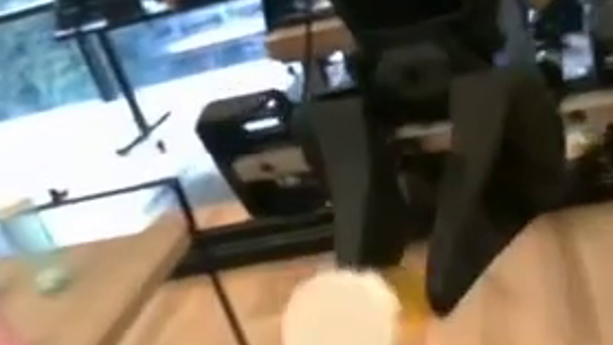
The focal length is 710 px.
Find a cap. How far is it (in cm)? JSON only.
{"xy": [339, 324], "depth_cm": 15.7}
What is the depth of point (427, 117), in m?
0.259
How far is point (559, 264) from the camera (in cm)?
61.1
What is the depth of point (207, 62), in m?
4.083
